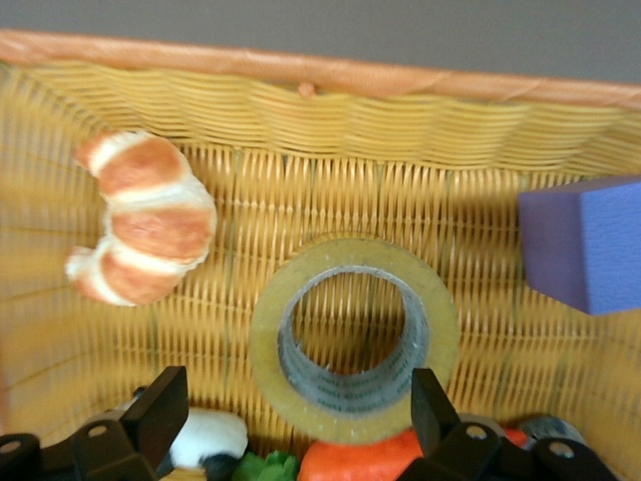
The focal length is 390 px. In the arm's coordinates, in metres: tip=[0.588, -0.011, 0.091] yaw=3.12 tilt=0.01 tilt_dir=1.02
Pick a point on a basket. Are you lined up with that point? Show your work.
Basket: at (307, 147)
Spot straight below the gripper: (308, 327)
Gap right in the picture ~ 0.003 m
Gap up in the picture ~ 0.113 m
Picture right, in the arm's axes = (cos(yaw), sin(yaw)) = (cos(3.12), sin(3.12)) = (-1.000, 0.022)
Picture up, in the arm's axes = (-sin(yaw), cos(yaw)) = (-0.022, -1.000)
Move = gap right * picture right + gap up * picture up = 0.003 * (-1.000, 0.022) + 0.113 * (-0.022, -1.000) = (-0.005, -0.113) m
New position = tip + move = (0.588, -0.011) + (-0.005, -0.113) = (0.583, -0.124) m
Distance to move = sqrt((-0.005)**2 + (-0.113)**2) = 0.113 m
Lined up (within 0.02 m)? 0.113 >= 0.02, so no
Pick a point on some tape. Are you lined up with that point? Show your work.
Tape: at (362, 408)
Spot straight below the gripper: (308, 327)
Gap right in the picture ~ 0.031 m
Gap up in the picture ~ -0.034 m
Picture right, in the arm's axes = (cos(yaw), sin(yaw)) = (cos(3.12), sin(3.12)) = (-1.000, 0.022)
Picture up, in the arm's axes = (-sin(yaw), cos(yaw)) = (-0.022, -1.000)
Move = gap right * picture right + gap up * picture up = 0.031 * (-1.000, 0.022) + (-0.034) * (-0.022, -1.000) = (-0.030, 0.035) m
New position = tip + move = (0.588, -0.011) + (-0.030, 0.035) = (0.558, 0.024) m
Distance to move = sqrt((-0.030)**2 + 0.035**2) = 0.046 m
Lined up (within 0.02 m)? 0.046 >= 0.02, so no
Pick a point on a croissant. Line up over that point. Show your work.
Croissant: at (161, 210)
Spot straight below the gripper: (308, 327)
Gap right in the picture ~ -0.072 m
Gap up in the picture ~ 0.077 m
Picture right, in the arm's axes = (cos(yaw), sin(yaw)) = (cos(3.12), sin(3.12)) = (-1.000, 0.022)
Picture up, in the arm's axes = (-sin(yaw), cos(yaw)) = (-0.022, -1.000)
Move = gap right * picture right + gap up * picture up = -0.072 * (-1.000, 0.022) + 0.077 * (-0.022, -1.000) = (0.070, -0.079) m
New position = tip + move = (0.588, -0.011) + (0.070, -0.079) = (0.658, -0.090) m
Distance to move = sqrt(0.070**2 + (-0.079)**2) = 0.106 m
Lined up before the move (within 0.02 m)? 0.106 >= 0.02, so no
